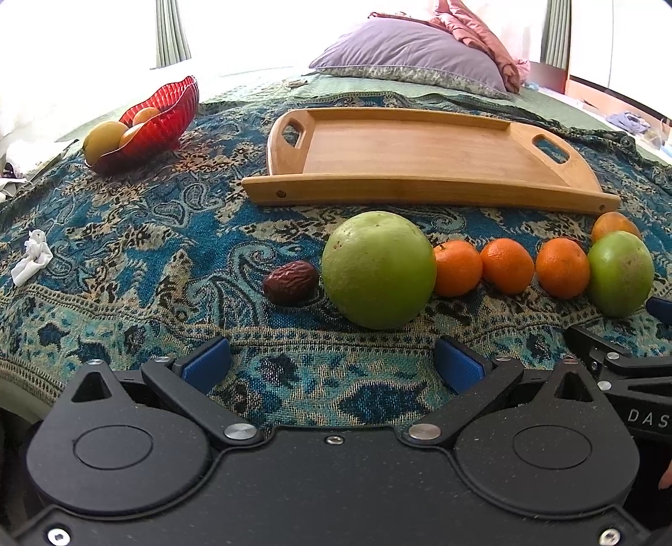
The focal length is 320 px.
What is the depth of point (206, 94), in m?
0.91
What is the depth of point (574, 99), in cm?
112.8
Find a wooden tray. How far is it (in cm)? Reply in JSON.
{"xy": [365, 156], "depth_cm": 31.9}
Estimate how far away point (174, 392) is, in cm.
7.2
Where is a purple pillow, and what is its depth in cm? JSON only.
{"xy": [397, 50], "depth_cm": 84.4}
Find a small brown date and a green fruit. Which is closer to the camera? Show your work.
Small brown date: at (292, 283), depth ~ 16.2 cm
Green fruit: at (379, 264), depth ~ 13.7 cm
Compare the depths: 13.7 < 16.2
Answer: green fruit
